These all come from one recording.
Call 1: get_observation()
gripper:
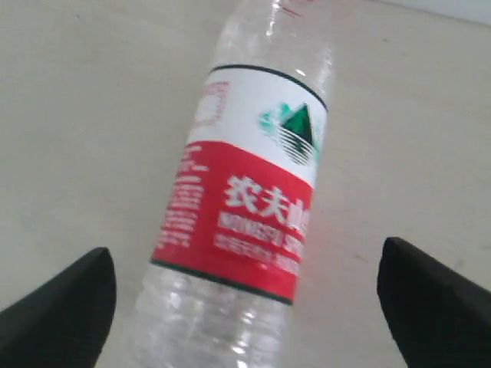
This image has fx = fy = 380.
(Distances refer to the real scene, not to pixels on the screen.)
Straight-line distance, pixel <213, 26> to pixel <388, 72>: 4.6 in.
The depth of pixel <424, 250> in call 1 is 7.1 in.
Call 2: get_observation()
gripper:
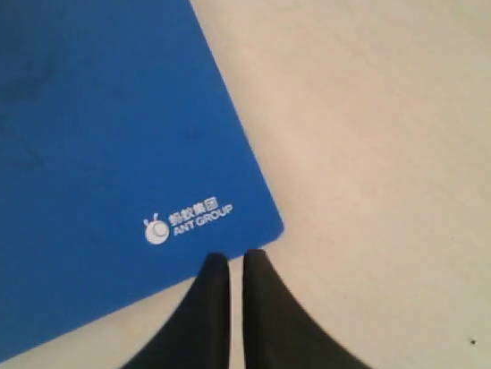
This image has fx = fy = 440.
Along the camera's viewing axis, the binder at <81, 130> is 7.4 in out.
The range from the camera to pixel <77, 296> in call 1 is 3.3 in.
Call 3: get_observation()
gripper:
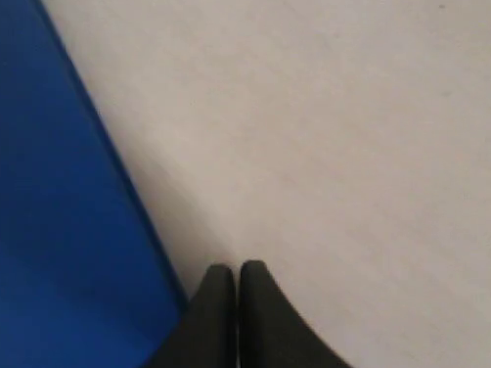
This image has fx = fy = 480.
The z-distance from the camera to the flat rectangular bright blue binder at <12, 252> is 5.0 in.
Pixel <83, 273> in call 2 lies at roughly 7.1 in from the camera.
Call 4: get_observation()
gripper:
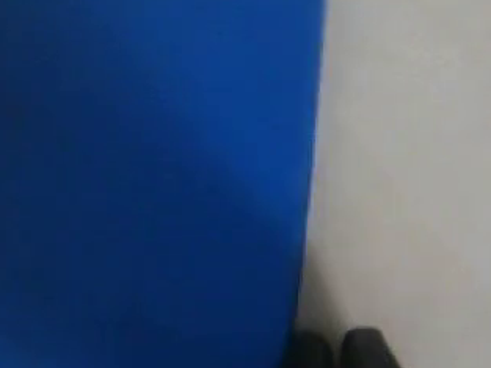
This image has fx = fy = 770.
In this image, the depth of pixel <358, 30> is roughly 4.3 in.
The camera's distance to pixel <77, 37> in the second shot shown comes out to 7.6 in.
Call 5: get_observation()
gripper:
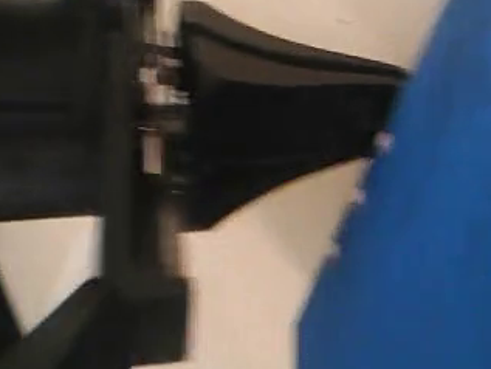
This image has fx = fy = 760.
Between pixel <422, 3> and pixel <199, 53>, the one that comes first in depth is pixel <199, 53>.
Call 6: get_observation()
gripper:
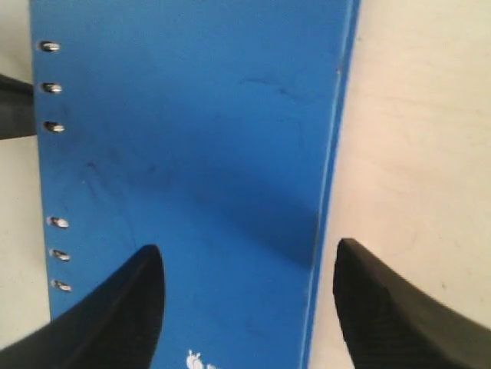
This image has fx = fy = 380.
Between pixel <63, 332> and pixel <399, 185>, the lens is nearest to pixel <63, 332>.
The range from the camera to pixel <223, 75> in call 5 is 7.4 in.
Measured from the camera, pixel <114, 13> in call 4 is 4.2 in away.
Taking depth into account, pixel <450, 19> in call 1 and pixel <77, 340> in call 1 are 9.5 in apart.
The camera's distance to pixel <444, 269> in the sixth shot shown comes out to 4.8 in.
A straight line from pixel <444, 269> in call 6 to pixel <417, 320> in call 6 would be 2.3 in long.
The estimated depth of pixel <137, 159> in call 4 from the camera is 4.3 in.
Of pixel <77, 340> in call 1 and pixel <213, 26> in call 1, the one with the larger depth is pixel <213, 26> in call 1.
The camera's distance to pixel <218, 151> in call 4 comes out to 4.3 in.
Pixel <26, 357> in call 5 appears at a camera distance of 3.7 in.
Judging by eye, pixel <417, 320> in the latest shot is 2.9 in from the camera.
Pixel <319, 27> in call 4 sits 4.2 in from the camera.
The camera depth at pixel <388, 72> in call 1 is 8.5 in.
